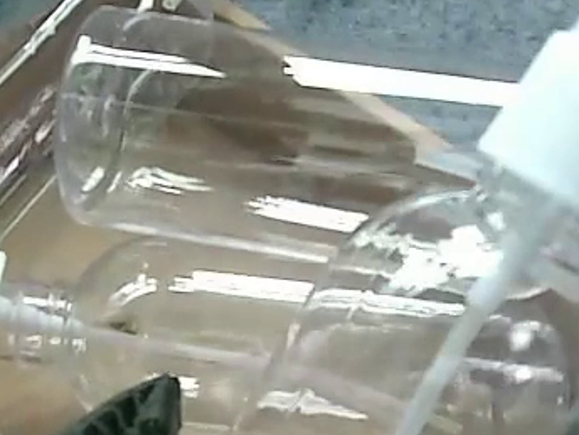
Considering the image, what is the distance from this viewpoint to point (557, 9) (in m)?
0.262

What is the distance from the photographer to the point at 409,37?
0.252 metres

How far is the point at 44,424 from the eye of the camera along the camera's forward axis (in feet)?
0.541

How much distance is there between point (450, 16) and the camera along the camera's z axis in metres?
0.259

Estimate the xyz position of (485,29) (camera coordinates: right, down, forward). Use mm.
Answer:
(64, -61, 255)

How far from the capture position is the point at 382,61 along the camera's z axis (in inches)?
9.64

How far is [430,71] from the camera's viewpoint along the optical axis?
0.243 meters

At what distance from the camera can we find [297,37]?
9.81 inches

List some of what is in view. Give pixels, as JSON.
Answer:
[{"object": "clear bottle", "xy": [436, 353]}]

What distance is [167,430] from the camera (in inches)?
4.23

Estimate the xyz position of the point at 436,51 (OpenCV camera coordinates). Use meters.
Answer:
(0.047, -0.053, 0.248)
